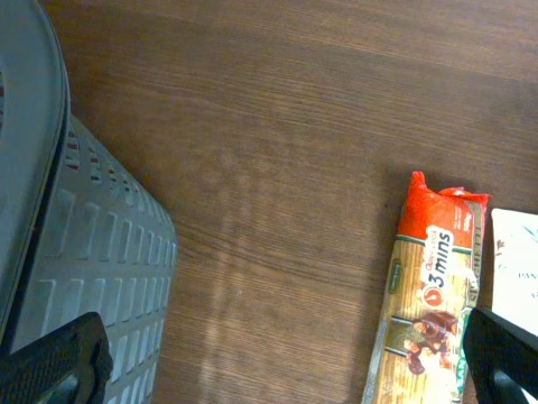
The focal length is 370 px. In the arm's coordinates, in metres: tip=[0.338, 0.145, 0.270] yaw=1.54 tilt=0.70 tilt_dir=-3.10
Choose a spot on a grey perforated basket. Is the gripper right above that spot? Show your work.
Grey perforated basket: pixel (31, 163)
Where the gripper would land: (302, 303)
Gap right in the picture: about -0.063 m
Gap up in the picture: about 0.040 m
Picture right, in the arm's axes = (cos(yaw), sin(yaw)) = (cos(1.54), sin(1.54)) = (0.031, 1.000)
Picture up, in the arm's axes = (-sin(yaw), cos(yaw)) = (-1.000, 0.031)
Move = gap right * picture right + gap up * picture up = -0.063 * (0.031, 1.000) + 0.040 * (-1.000, 0.031) = (-0.042, -0.062) m
New position = tip + move = (0.338, 0.145) + (-0.042, -0.062) = (0.296, 0.083) m
Distance to move = sqrt((-0.042)^2 + (-0.062)^2) = 0.075 m
Lined up (within 0.02 m)? 0.075 >= 0.02, so no
